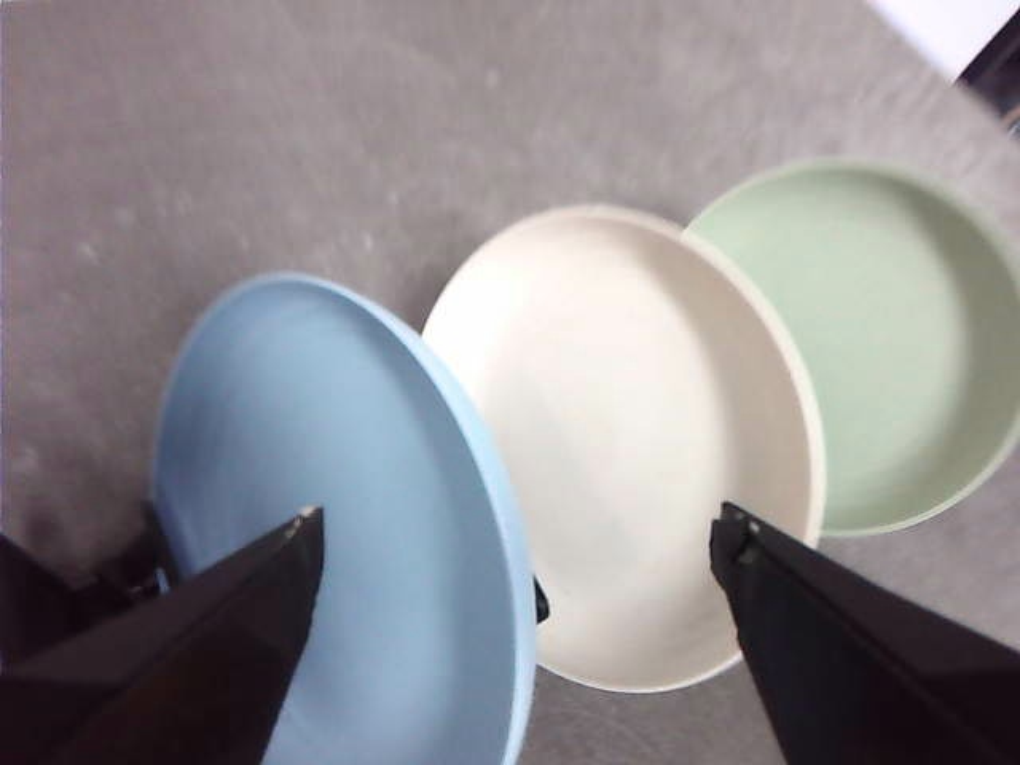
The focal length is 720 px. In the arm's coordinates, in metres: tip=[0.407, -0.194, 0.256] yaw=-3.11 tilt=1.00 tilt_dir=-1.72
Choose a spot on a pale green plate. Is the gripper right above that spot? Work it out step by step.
Pale green plate: pixel (890, 286)
Spot straight below the gripper: (415, 693)
Error right in the image ≈ 0.238 m
Error up in the image ≈ 0.214 m
Image right, in the arm's axes = (cos(yaw), sin(yaw)) = (cos(-3.11), sin(-3.11)) = (-1.000, -0.032)
Image up, in the arm's axes = (-sin(yaw), cos(yaw)) = (0.032, -1.000)
Move = error right · image right + error up · image up = 0.238 · (-1.000, -0.032) + 0.214 · (0.032, -1.000) = (-0.231, -0.222) m
Target = tip + move = (0.407, -0.194) + (-0.231, -0.222) = (0.176, -0.416) m
Distance to move = √((-0.231)² + (-0.222)²) = 0.320 m
Lined up (within 0.02 m)? 0.320 ≥ 0.02, so no
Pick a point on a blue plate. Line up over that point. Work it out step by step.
Blue plate: pixel (306, 399)
Spot straight below the gripper: (415, 693)
Error right in the image ≈ -0.050 m
Error up in the image ≈ 0.098 m
Image right, in the arm's axes = (cos(yaw), sin(yaw)) = (cos(-3.11), sin(-3.11)) = (-1.000, -0.032)
Image up, in the arm's axes = (-sin(yaw), cos(yaw)) = (0.032, -1.000)
Move = error right · image right + error up · image up = -0.050 · (-1.000, -0.032) + 0.098 · (0.032, -1.000) = (0.053, -0.096) m
Target = tip + move = (0.407, -0.194) + (0.053, -0.096) = (0.460, -0.290) m
Distance to move = √(0.053² + (-0.096)²) = 0.110 m
Lined up already (within 0.02 m)? 0.110 ≥ 0.02, so no
